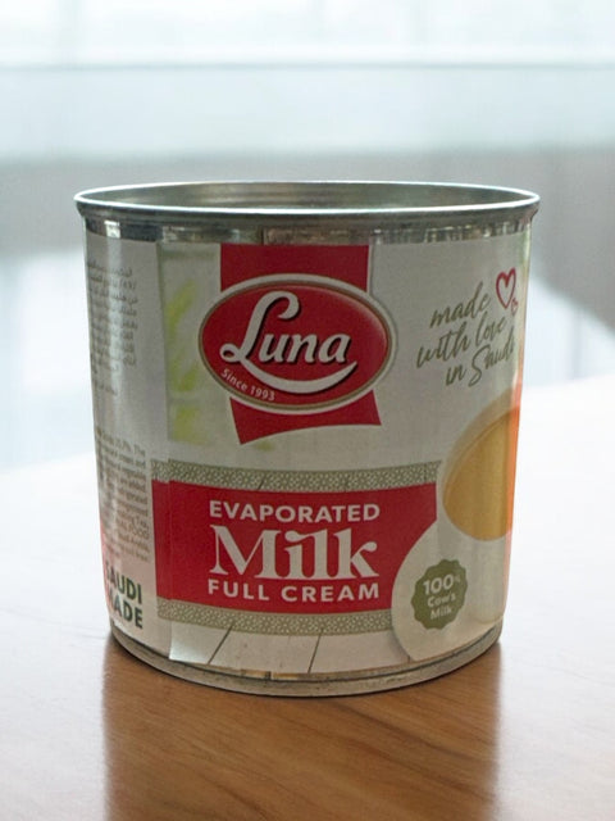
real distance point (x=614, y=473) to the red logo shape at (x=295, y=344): 5.7 inches
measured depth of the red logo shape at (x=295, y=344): 10.0 inches
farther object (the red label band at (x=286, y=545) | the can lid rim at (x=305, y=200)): The can lid rim
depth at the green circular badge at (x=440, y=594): 10.7 inches
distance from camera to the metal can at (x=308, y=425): 10.1 inches
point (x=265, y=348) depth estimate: 10.0 inches
